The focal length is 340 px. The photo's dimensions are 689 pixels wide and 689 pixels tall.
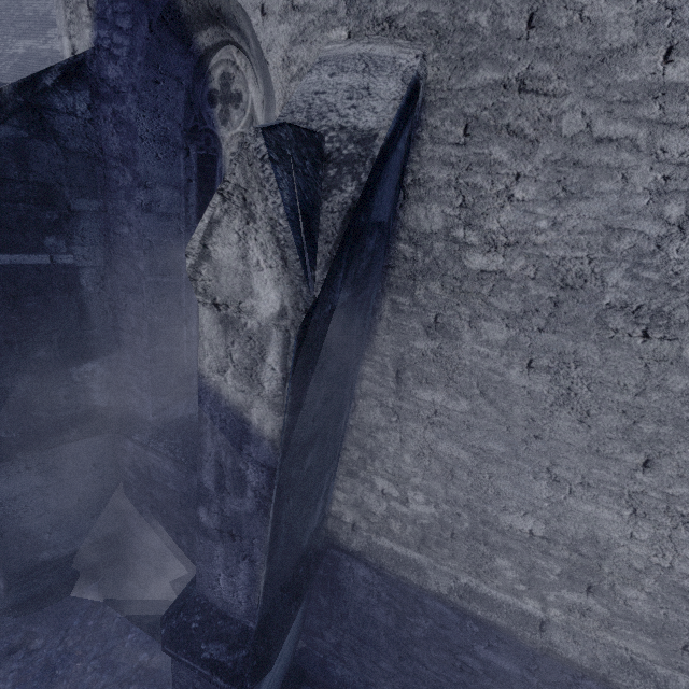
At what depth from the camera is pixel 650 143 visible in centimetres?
170

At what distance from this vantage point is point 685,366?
1912 millimetres

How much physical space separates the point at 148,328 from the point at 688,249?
13.8ft

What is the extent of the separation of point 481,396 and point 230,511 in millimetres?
1770

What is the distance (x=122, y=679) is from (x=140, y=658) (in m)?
0.22

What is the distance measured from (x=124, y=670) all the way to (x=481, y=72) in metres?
6.40

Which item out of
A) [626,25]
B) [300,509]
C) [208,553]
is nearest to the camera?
[626,25]

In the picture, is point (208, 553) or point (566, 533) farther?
point (566, 533)

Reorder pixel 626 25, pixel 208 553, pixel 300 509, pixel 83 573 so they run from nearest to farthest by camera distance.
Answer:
pixel 626 25
pixel 208 553
pixel 300 509
pixel 83 573

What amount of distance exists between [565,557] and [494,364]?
1569 millimetres

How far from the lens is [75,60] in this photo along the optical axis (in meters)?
2.75

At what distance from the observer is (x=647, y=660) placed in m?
2.51

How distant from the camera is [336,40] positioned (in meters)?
2.10

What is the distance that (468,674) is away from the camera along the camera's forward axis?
3.04 metres

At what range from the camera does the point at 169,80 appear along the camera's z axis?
2766 millimetres

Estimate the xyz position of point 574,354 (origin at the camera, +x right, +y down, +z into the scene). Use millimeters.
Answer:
(1406, 63, 2107)

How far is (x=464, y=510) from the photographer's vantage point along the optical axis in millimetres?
2744

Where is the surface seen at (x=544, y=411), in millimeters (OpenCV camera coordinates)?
(1320, 445, 2277)

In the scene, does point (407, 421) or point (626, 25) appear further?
point (407, 421)

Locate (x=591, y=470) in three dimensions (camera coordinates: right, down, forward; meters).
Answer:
(1.63, 0.83, 2.27)

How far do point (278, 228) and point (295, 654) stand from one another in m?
4.77

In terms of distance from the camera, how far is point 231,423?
175cm

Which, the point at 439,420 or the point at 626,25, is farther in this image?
the point at 439,420
